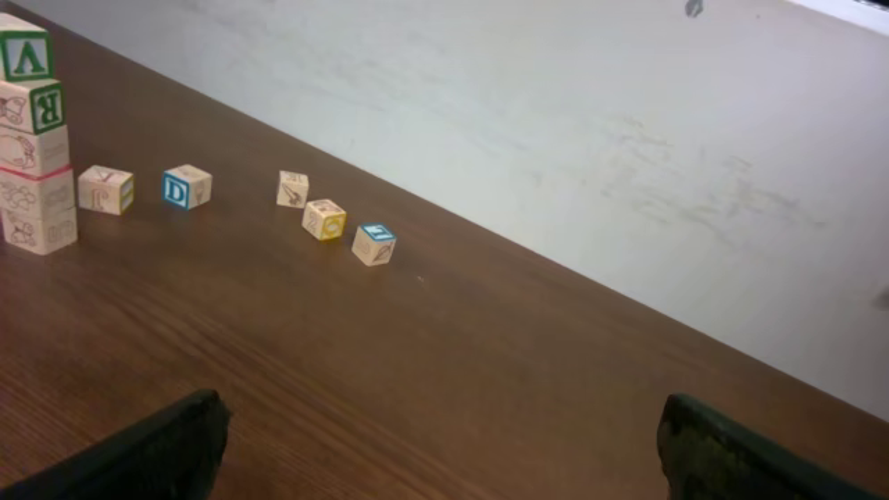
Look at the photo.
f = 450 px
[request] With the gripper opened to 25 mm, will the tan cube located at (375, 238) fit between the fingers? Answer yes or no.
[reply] no
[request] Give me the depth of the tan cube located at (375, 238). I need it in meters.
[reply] ~0.450 m
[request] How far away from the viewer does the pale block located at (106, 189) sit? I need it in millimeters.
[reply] ~378 mm
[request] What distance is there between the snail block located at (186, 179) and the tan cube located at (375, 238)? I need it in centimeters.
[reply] ~18.6 cm
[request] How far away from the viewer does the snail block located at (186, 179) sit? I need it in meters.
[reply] ~0.424 m
